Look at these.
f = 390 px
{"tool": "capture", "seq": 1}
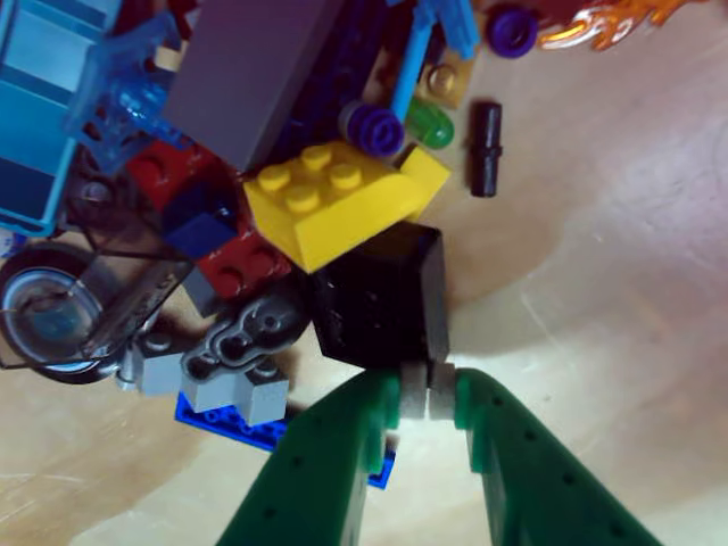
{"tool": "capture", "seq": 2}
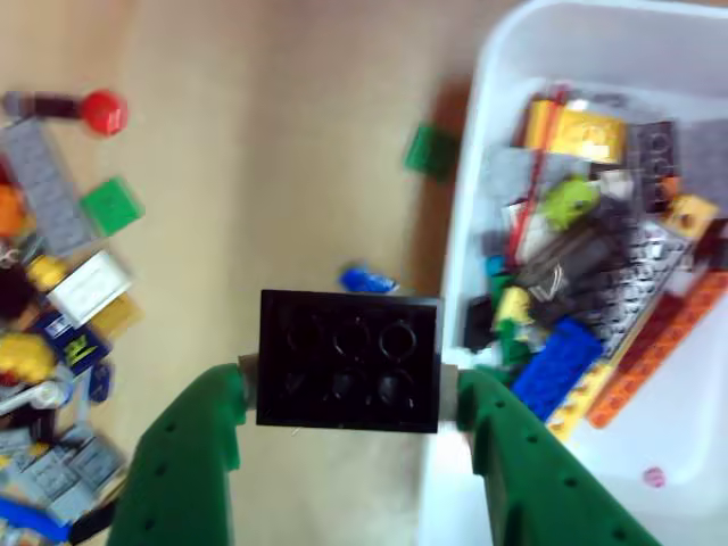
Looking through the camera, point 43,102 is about 14.7 cm away.
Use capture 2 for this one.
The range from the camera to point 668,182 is 13.5 cm.
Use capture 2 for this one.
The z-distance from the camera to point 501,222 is 14.1 cm.
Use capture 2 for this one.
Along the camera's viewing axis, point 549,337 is 13.3 cm out.
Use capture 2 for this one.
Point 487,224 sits 14.1 cm from the camera.
